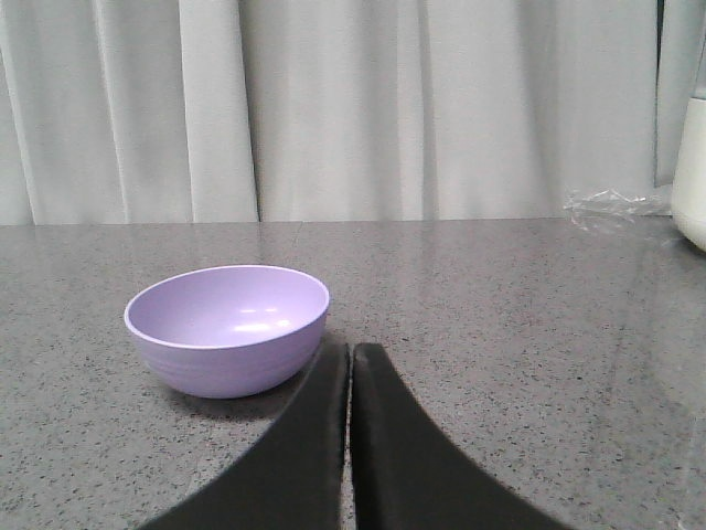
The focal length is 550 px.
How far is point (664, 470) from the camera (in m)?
0.290
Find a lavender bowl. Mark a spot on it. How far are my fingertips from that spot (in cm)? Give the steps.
Where the fingertips would meet: pixel (351, 387), depth ≈ 12.0 cm
Lavender bowl: pixel (222, 331), depth ≈ 41.3 cm
Forward = object depth − fingertip depth = 41.3 − 12.0 = 29.3 cm
Right of the fingertips ≈ -9.7 cm
Down from the fingertips ≈ 3.1 cm
Straight-line distance = √(forward² + right² + down²) = √(29.3² + (-9.7)² + 3.1²) = 31.0 cm
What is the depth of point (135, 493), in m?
0.284
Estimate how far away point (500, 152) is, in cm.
75.6
